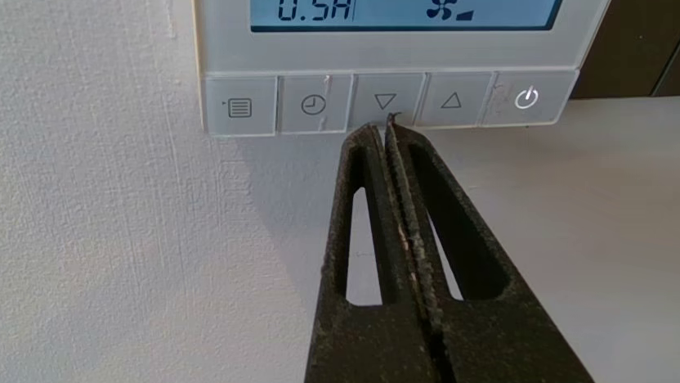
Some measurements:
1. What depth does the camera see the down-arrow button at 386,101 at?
The depth is 11.8 centimetres.
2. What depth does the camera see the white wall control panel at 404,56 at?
The depth is 11.4 centimetres.
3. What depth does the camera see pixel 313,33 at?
The depth is 10.8 centimetres.
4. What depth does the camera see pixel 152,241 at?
The depth is 15.5 centimetres.
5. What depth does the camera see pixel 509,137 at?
The depth is 15.6 centimetres.
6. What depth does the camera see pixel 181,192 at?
The depth is 14.6 centimetres.
